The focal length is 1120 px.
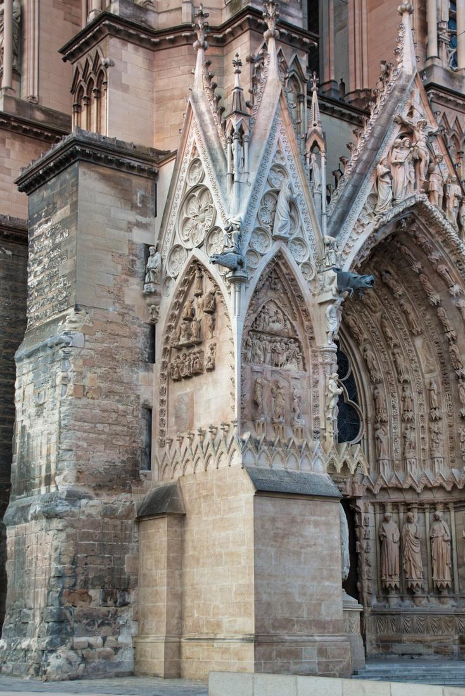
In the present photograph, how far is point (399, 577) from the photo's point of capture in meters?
20.6

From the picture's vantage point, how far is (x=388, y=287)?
21.5 meters

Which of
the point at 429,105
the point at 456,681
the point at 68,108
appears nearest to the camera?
the point at 456,681

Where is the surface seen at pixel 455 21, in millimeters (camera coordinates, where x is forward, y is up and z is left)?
(25774, 7493, -5124)

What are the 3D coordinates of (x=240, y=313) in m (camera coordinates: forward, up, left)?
(17.44, 0.54, -0.12)

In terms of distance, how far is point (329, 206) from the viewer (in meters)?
19.5

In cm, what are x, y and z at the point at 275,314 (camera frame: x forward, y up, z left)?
(1833, 54, -71)

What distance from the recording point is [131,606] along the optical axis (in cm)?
1820

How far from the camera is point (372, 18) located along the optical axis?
2598 centimetres

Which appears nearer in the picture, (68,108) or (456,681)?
(456,681)

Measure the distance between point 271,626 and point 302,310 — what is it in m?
5.19

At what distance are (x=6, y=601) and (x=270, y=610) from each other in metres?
5.56

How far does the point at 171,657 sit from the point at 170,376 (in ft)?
15.1

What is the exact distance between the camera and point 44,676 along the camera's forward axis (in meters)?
17.1

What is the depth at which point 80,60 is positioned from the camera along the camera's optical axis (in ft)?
70.7

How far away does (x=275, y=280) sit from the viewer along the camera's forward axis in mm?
18397

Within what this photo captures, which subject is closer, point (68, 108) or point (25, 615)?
point (25, 615)

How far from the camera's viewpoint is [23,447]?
1938cm

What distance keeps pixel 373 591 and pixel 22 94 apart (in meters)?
13.4

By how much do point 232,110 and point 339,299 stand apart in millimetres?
3549

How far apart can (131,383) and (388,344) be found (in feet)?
18.1

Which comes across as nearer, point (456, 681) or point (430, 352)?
point (456, 681)

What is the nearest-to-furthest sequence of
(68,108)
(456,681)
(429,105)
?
(456,681)
(429,105)
(68,108)
